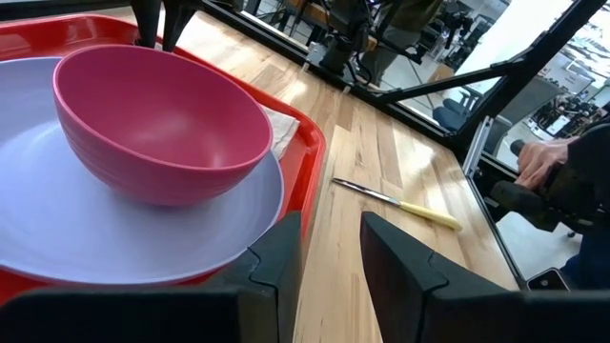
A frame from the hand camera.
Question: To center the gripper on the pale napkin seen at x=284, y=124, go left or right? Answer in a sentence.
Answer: Relative to my fingers, the pale napkin seen at x=284, y=124 is on my left.

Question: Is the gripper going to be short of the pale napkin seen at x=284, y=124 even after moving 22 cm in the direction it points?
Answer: yes

